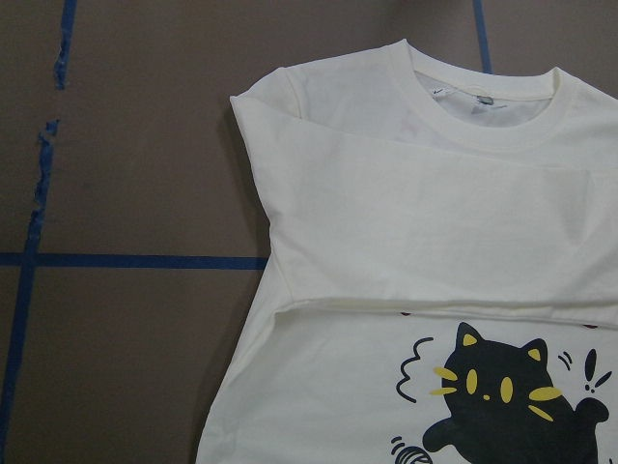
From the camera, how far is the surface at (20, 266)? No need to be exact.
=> The distance from the camera to the surface at (20, 266) is 327 mm.
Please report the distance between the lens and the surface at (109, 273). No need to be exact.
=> Measured from the camera, the surface at (109, 273) is 337 mm away.
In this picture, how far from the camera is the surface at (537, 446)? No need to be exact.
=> The surface at (537, 446) sits 354 mm from the camera.
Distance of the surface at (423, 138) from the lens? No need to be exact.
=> The range from the camera to the surface at (423, 138) is 418 mm.
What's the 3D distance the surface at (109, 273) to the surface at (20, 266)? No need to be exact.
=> The surface at (20, 266) lies at a distance from the surface at (109, 273) of about 62 mm.
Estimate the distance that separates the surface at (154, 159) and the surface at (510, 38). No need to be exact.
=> The surface at (510, 38) lies at a distance from the surface at (154, 159) of about 382 mm.
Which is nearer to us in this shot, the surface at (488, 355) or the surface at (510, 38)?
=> Of the surface at (488, 355) and the surface at (510, 38), the shallower in depth is the surface at (488, 355).
